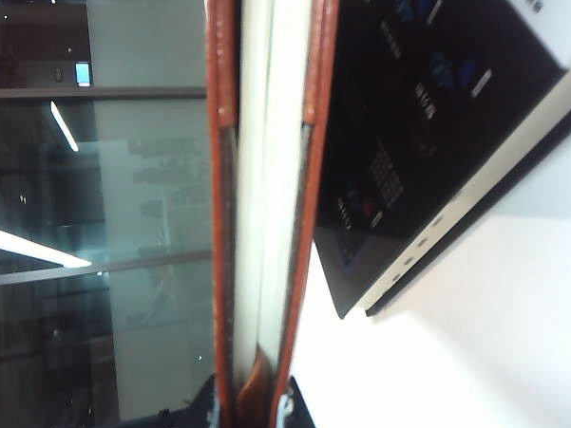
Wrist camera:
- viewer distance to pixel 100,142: 3.0 m
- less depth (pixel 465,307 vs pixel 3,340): pixel 465,307
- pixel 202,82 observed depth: 3.1 m
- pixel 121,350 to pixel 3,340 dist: 0.7 m
